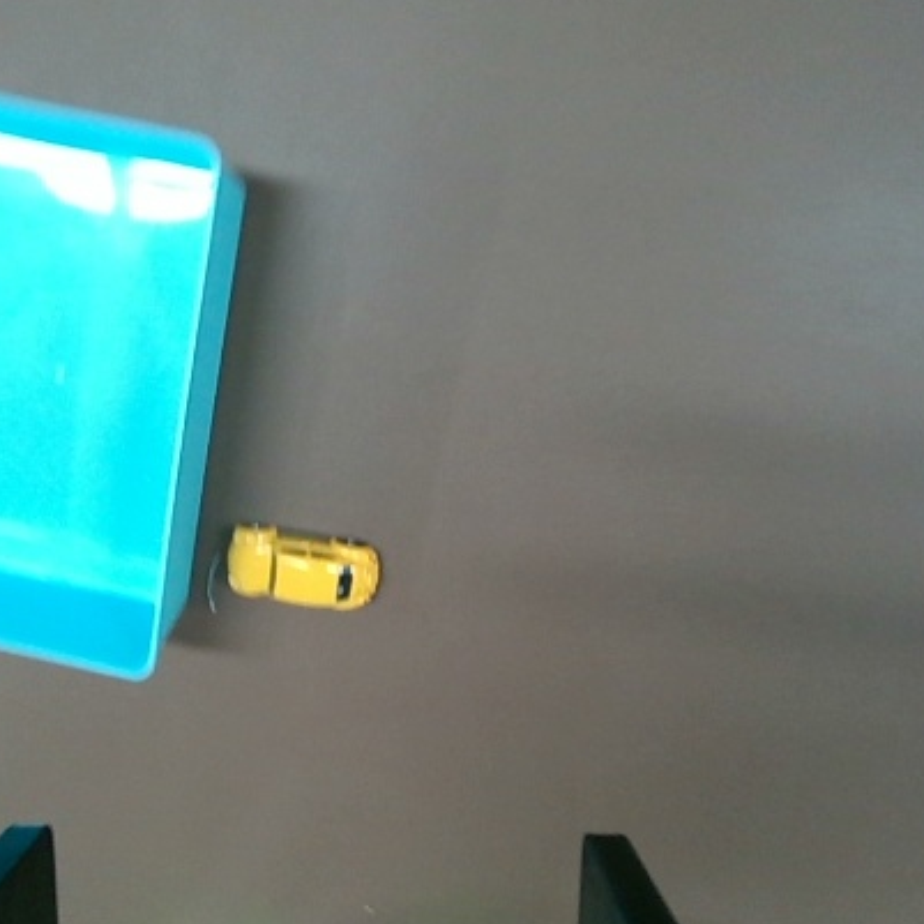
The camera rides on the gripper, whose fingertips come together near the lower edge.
Q: lateral/vertical alignment correction for the car at column 305, row 570
Roughly is fine. Reply in plain English.
A: 4 centimeters left and 1 centimeter up to line up with the car at column 305, row 570.
